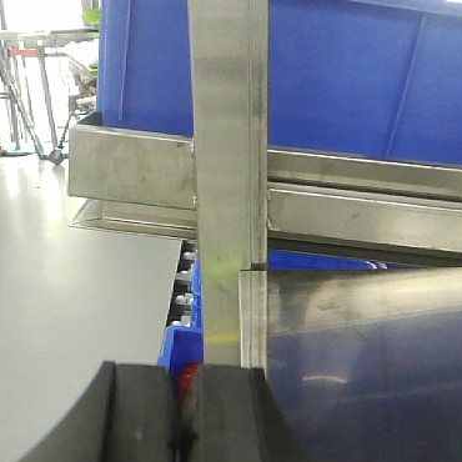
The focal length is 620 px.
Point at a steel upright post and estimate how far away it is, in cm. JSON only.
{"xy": [227, 164], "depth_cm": 52.5}
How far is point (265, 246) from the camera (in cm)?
53.3
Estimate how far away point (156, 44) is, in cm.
61.5
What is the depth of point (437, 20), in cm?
59.5
